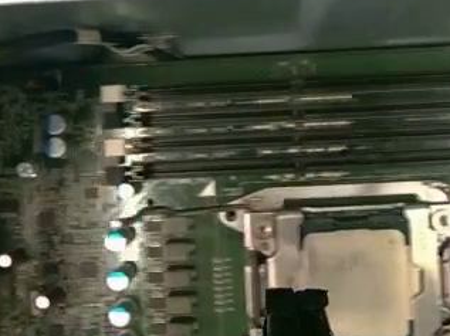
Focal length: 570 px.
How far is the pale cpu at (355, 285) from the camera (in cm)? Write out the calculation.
Real size ≈ 4.4 cm
Endpoints: (295, 285), (412, 285)
Size in pixels = 412 - 295 = 117 px
Depth = focal length * real size / size in pixels = 570 * 4.4 / 117 = 21.4 cm
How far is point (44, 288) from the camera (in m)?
0.22
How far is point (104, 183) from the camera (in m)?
0.22
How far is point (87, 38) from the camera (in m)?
0.18
